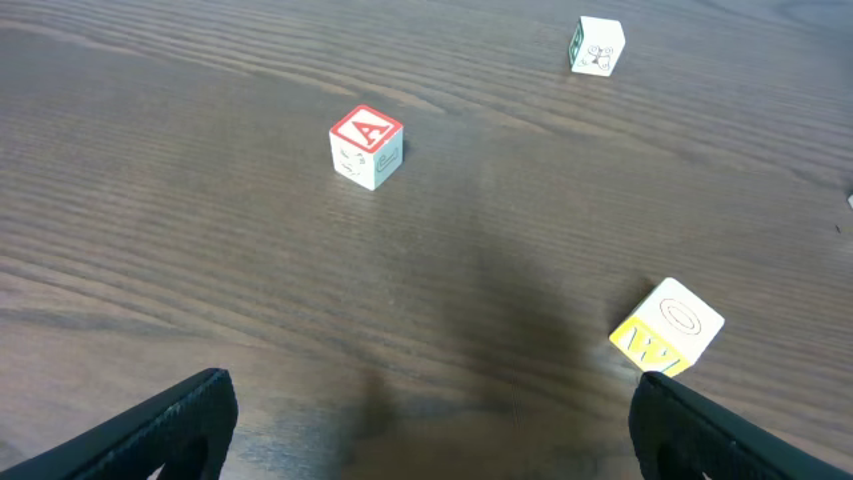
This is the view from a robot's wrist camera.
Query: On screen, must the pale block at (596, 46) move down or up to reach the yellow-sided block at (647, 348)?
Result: down
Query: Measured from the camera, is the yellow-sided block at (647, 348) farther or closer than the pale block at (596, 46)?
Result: closer
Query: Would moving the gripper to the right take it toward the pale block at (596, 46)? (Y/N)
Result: Y
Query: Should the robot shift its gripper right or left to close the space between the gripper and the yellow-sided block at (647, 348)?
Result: right
